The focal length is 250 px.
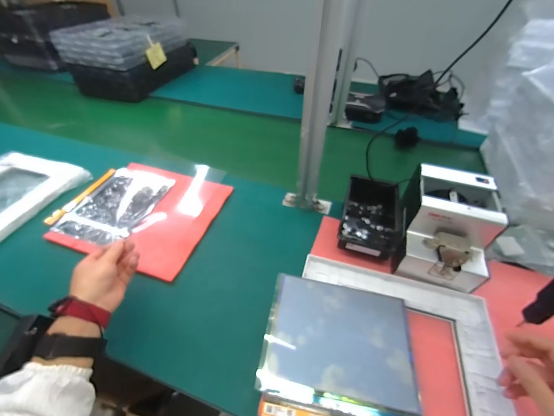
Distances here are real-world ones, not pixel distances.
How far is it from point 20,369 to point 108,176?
480 millimetres

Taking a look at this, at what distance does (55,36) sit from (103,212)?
0.82 m

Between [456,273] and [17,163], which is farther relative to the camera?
[17,163]

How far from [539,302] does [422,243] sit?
150mm

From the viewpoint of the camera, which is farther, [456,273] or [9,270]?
[9,270]

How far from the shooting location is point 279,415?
1.023 feet

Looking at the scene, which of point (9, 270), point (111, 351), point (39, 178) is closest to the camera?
point (111, 351)

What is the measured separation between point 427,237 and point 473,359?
0.18 metres

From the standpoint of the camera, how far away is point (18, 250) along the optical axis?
485mm

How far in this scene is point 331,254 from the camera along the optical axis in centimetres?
48.7

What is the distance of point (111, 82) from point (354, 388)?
1212 mm

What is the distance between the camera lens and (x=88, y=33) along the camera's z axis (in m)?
0.97

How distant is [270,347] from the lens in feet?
1.18

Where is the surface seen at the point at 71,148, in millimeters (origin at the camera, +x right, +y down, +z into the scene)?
(-928, -267, 1121)

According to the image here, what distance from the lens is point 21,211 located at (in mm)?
547

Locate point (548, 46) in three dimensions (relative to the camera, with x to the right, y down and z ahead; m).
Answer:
(0.663, -0.395, 0.607)

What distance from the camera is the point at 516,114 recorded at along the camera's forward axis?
0.58 metres

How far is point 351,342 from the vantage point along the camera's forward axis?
37.1cm

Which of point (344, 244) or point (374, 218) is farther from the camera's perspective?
point (374, 218)

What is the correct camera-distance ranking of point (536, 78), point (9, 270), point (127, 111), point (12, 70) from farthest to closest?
point (12, 70) > point (127, 111) > point (536, 78) > point (9, 270)

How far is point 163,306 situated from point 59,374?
6.49 inches

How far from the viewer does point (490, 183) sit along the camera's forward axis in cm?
42.0

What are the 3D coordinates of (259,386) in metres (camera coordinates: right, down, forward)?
(-0.023, 0.239, 0.333)
